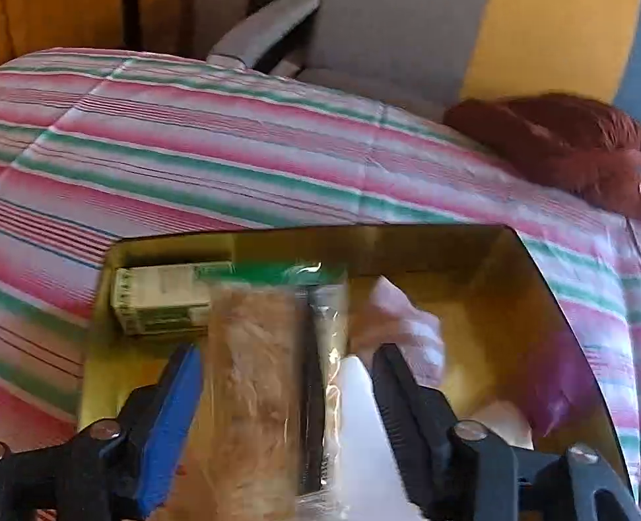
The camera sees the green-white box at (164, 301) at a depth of 217 millimeters.
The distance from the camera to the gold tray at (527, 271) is 257 millimeters.
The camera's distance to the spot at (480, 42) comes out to 775 millimeters.
